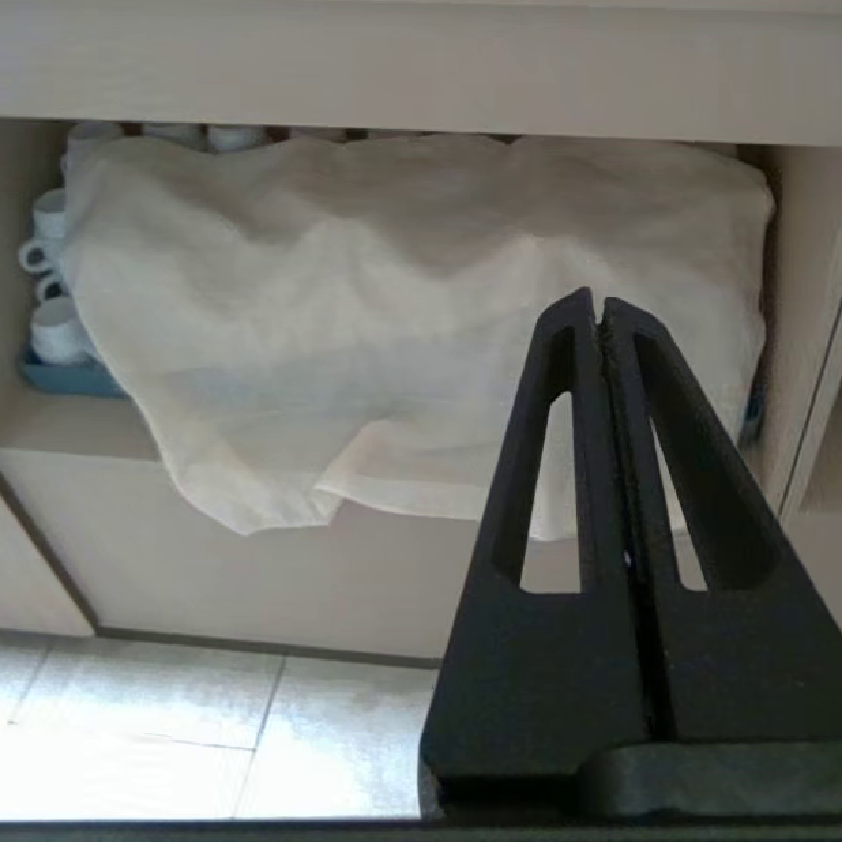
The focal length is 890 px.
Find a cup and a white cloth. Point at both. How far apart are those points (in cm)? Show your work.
Cup: pixel (63, 346), depth ≈ 95.0 cm
White cloth: pixel (318, 278), depth ≈ 85.9 cm
Gap across the image ≈ 30.5 cm
Depth gap = 95.0 - 85.9 = 9.1 cm
Distance = √(gap across the image² + depth gap²) = √(30.5² + 9.1²) = 31.8 cm
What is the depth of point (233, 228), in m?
0.887
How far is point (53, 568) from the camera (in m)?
1.057
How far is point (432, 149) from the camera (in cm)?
91.0
